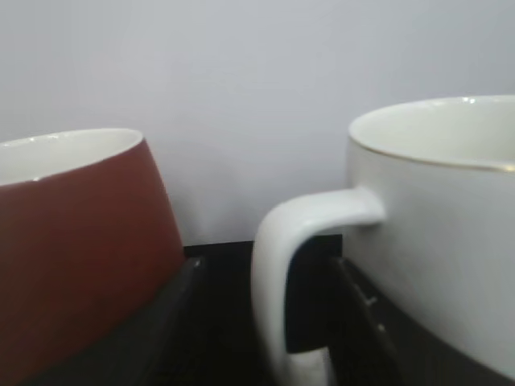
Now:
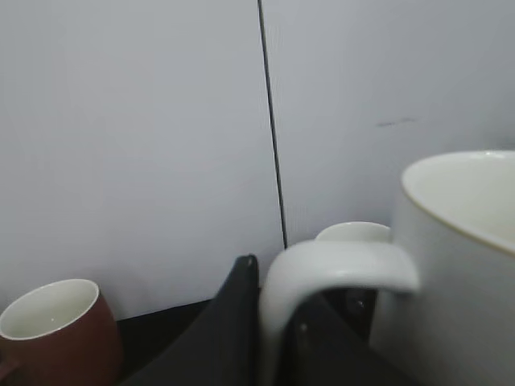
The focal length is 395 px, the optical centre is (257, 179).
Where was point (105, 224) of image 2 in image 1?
[175, 58]
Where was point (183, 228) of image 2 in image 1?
[316, 83]
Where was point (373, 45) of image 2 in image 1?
out of view
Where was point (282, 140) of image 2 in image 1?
out of view
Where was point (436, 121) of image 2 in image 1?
out of view
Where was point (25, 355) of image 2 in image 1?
out of view
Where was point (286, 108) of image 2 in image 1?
out of view
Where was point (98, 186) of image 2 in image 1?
out of view
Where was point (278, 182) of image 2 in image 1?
out of view
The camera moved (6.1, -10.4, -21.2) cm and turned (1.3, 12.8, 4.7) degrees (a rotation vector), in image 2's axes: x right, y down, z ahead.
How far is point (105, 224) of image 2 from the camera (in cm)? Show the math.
Same point in image 1: (175, 58)
Lens distortion: small
With the camera's turn undone = (175, 58) rotated by (-1.3, -12.8, -4.7) degrees = (67, 70)
Disparity in y = 70 - 224 = -154 px
Pixels from centre = 70 - 179 = -109 px
Depth = (focal length * move down - pixels from centre * move ahead) / disparity = (395 * (-10.4) - (-109) * (-21.2)) / (-154) = (-4108 - 2310.8) / (-154) = -6418.8 / (-154) = 41.7 cm
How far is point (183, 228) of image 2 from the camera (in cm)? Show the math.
Same point in image 1: (316, 83)
Lens distortion: small
With the camera's turn undone = (316, 83) rotated by (-1.3, -12.8, -4.7) degrees = (220, 92)
Disparity in y = 92 - 228 = -136 px
Pixels from centre = 92 - 179 = -87 px
Depth = (focal length * move down - pixels from centre * move ahead) / disparity = (395 * (-10.4) - (-87) * (-21.2)) / (-136) = (-4108 - 1844.4) / (-136) = -5952.4 / (-136) = 43.8 cm
